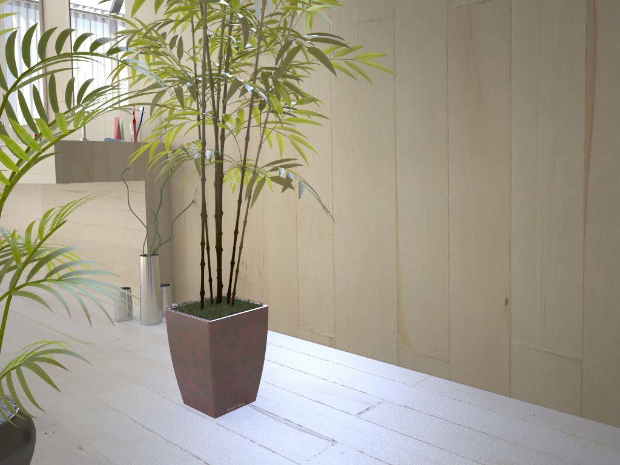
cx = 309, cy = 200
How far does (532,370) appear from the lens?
4.70 ft

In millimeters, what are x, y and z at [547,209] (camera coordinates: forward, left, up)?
(1384, -612, -23)

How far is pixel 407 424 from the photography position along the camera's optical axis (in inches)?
52.5

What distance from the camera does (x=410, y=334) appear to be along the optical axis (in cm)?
169

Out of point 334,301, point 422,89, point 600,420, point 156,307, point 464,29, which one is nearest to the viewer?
point 600,420

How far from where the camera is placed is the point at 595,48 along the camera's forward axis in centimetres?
129

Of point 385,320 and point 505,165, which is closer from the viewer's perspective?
point 505,165

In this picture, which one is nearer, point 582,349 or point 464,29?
point 582,349

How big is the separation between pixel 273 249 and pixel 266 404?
73 centimetres

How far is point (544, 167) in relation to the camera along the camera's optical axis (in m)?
1.38

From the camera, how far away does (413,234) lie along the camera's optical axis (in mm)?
1661

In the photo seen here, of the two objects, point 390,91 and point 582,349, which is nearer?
point 582,349

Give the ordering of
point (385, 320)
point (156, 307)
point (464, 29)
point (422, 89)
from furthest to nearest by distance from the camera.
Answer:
point (156, 307) > point (385, 320) > point (422, 89) > point (464, 29)

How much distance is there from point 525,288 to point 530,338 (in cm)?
13

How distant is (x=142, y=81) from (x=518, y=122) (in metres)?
1.91

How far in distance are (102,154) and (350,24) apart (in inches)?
48.0

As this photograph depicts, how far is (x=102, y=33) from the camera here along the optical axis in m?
2.94

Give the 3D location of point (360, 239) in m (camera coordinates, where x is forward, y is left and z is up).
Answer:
(1.80, -0.17, -0.13)

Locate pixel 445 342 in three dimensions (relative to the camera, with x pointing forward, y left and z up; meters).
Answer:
(1.61, -0.41, -0.43)

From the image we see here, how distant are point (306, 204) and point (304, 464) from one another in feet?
3.20

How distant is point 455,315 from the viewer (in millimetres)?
1580

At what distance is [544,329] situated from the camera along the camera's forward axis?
1.41 metres

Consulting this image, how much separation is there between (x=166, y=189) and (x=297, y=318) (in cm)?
96
